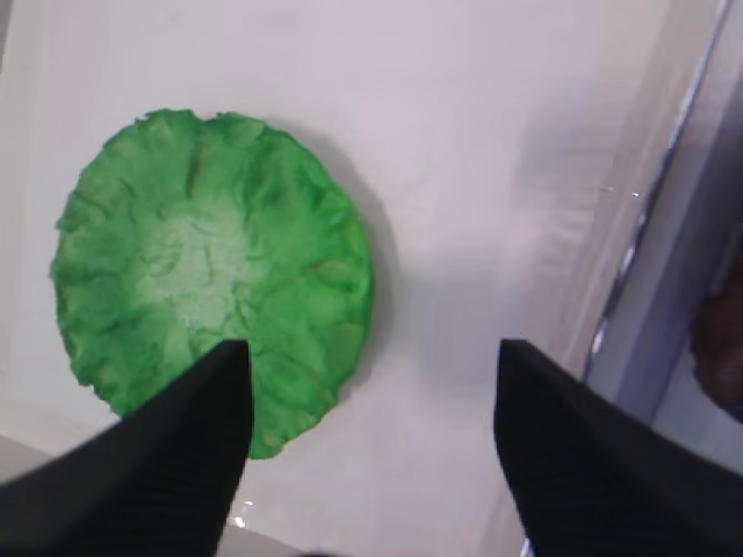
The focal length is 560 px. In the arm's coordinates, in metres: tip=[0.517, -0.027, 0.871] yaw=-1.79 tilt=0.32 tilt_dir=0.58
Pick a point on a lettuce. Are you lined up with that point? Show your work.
Lettuce: at (216, 274)
Spot straight below the gripper: (425, 294)
Gap right in the picture ≈ -0.070 m
Gap up in the picture ≈ 0.009 m
Picture right, in the arm's axes = (cos(yaw), sin(yaw)) = (cos(-1.79), sin(-1.79)) = (-0.217, -0.976)
Picture up, in the arm's axes = (-sin(yaw), cos(yaw)) = (0.976, -0.217)
Move = gap right * picture right + gap up * picture up = -0.070 * (-0.217, -0.976) + 0.009 * (0.976, -0.217) = (0.024, 0.066) m
Goal = tip + move = (0.517, -0.027) + (0.024, 0.066) = (0.541, 0.039) m
Distance to move = sqrt(0.024^2 + 0.066^2) = 0.070 m
Lined up (within 0.02 m)? 0.070 >= 0.02, so no
